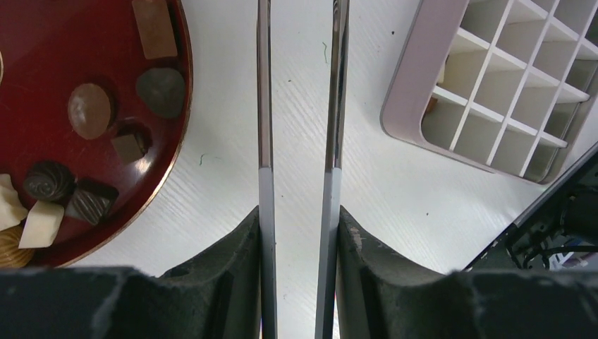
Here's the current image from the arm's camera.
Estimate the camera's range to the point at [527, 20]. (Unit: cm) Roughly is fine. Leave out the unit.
26
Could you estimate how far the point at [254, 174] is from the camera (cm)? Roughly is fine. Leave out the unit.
26
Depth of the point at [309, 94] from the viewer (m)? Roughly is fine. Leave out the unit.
0.26
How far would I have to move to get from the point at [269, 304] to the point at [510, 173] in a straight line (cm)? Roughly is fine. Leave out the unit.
28
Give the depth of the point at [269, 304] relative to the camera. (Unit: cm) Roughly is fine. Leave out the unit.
12
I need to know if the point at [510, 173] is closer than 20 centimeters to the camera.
nope
